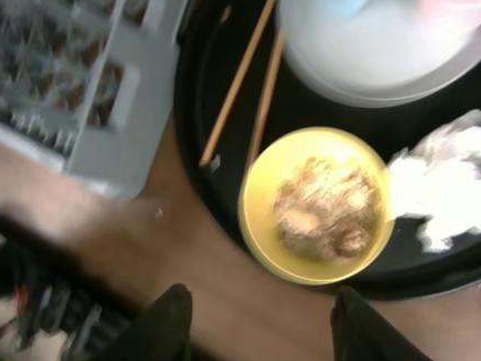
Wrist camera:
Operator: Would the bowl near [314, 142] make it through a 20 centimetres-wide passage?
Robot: Yes
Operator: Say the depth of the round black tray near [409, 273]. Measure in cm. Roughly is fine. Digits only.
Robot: 30
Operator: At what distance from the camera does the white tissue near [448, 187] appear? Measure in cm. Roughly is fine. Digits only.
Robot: 27
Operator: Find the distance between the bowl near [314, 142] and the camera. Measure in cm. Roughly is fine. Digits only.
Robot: 31
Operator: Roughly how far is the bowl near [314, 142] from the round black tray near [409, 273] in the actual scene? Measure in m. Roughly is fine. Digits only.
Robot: 0.14
